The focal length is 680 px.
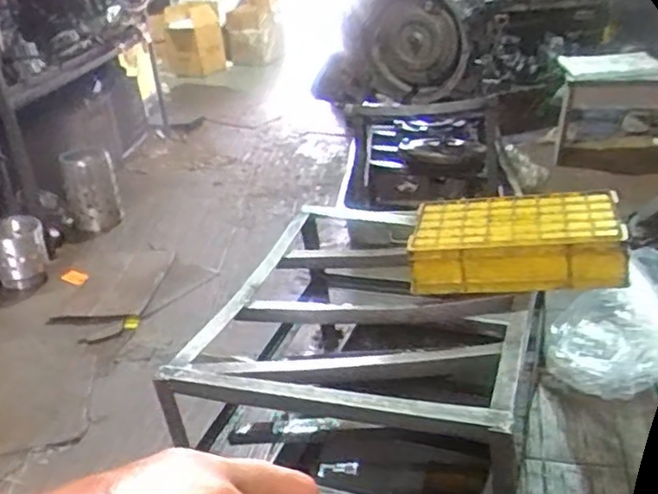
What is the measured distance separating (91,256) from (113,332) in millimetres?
597

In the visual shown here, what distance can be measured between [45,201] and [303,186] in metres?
1.00

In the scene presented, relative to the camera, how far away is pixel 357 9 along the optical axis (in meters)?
2.36

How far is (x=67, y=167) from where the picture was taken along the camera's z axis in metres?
2.26

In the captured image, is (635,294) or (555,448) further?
(635,294)

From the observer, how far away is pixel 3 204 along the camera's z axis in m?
2.05

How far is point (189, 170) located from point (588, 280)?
2.07 m

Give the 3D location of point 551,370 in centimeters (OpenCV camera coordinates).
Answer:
(49.1, 27.4, 150.5)

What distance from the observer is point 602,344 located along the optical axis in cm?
147.6

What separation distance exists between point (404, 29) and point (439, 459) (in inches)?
56.52

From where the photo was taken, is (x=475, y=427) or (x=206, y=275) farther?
(x=206, y=275)

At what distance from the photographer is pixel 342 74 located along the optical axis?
90.37 inches

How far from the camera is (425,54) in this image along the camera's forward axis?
7.376ft

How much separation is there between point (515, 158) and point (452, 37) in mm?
683

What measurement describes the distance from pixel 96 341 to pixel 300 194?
1221mm

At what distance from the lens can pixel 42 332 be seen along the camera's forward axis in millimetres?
1676

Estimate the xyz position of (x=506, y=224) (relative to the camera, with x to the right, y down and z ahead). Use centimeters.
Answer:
(31.9, -4.1, 122.6)

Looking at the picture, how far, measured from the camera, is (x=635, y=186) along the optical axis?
247.8cm

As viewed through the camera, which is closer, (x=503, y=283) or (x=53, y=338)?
(x=503, y=283)

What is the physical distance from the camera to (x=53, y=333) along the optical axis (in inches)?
66.07

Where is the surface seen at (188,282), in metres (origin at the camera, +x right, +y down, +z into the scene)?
(-0.406, 0.104, 1.971)

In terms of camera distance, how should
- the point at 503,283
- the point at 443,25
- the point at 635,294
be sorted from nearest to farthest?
the point at 503,283 < the point at 635,294 < the point at 443,25

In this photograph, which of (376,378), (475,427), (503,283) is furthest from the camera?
(503,283)
